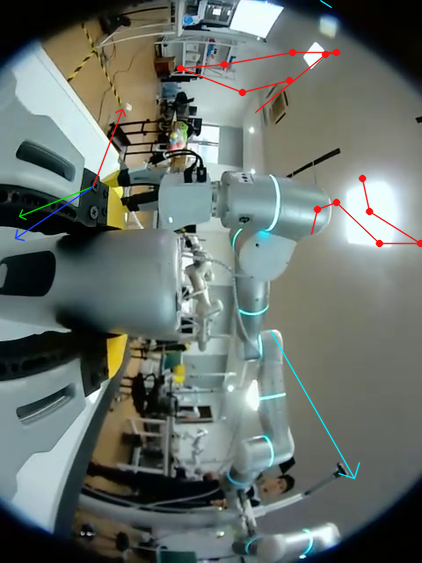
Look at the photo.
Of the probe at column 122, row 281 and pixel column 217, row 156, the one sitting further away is pixel column 217, row 156.
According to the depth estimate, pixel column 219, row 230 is 4.50 metres from the camera.
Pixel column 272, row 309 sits 3.40 metres from the camera.
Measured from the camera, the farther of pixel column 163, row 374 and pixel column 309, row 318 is pixel column 309, row 318.
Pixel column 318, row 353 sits 1.96 metres from the camera.
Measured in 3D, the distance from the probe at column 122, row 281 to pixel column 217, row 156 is 5.17 metres.
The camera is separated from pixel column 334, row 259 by 1.79 metres.
